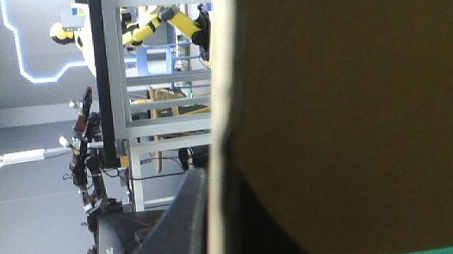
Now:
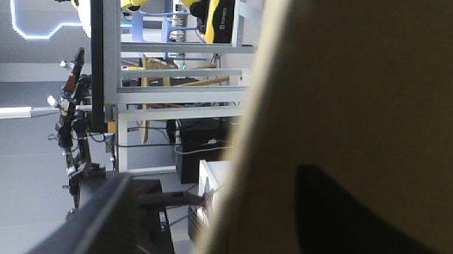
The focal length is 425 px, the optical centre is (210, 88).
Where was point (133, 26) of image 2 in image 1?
[138, 60]
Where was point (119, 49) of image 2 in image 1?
[125, 84]
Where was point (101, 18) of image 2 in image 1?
[105, 56]
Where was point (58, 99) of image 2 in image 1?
[69, 139]
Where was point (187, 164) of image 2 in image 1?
hidden
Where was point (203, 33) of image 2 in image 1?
[207, 60]
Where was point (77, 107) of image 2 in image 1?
[88, 145]
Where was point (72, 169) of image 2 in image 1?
[89, 206]
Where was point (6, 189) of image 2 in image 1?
[25, 235]
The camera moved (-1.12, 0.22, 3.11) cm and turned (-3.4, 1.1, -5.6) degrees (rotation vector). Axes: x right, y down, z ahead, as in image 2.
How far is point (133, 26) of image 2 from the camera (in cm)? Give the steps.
Same point in image 1: (138, 60)
Lens distortion: small
With the camera's turn undone = (138, 60) rotated by (3.4, -1.1, 5.6) degrees = (133, 27)
Disparity in y = 27 - 26 = 1 px, too small to triangulate
Depth ≈ 441.4 cm
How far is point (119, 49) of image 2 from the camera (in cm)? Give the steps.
Same point in image 1: (125, 84)
Lens distortion: small
With the camera's turn undone = (125, 84) rotated by (3.4, -1.1, 5.6) degrees = (118, 50)
Disparity in x = 118 - 119 = -1 px, too small to triangulate
Depth ≈ 195.8 cm
